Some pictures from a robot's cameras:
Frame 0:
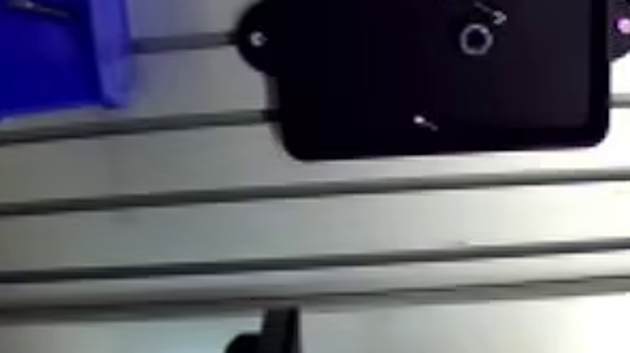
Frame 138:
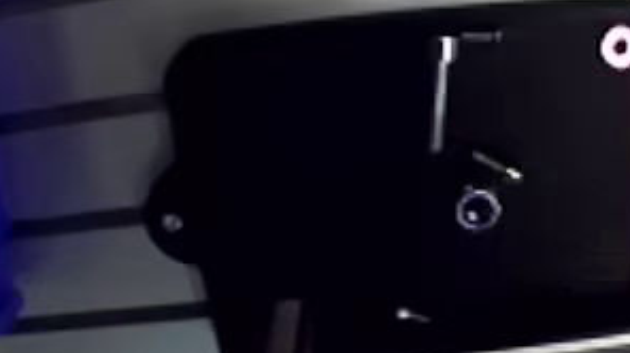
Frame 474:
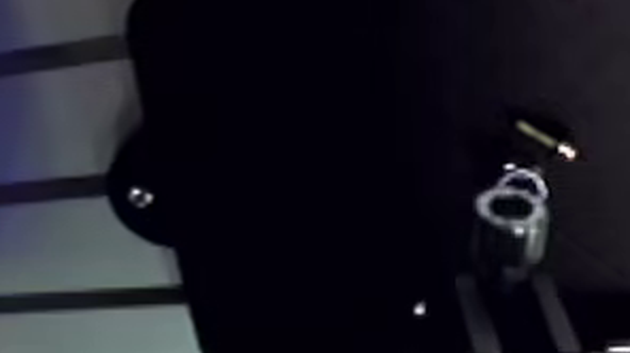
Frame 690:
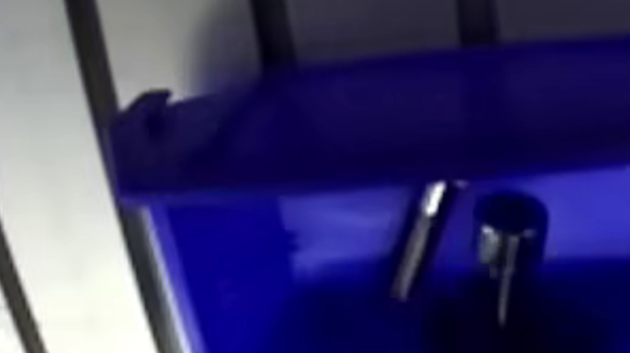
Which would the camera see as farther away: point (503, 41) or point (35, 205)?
Point (35, 205)
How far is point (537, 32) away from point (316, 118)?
About 65 millimetres
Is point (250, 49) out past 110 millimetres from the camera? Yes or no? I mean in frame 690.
Yes
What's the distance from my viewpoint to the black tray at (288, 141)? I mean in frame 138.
About 332 millimetres
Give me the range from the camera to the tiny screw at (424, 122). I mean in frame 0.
About 491 millimetres
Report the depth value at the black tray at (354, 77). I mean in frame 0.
About 485 millimetres
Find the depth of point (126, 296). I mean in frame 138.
About 367 millimetres
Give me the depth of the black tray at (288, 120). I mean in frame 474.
About 264 millimetres
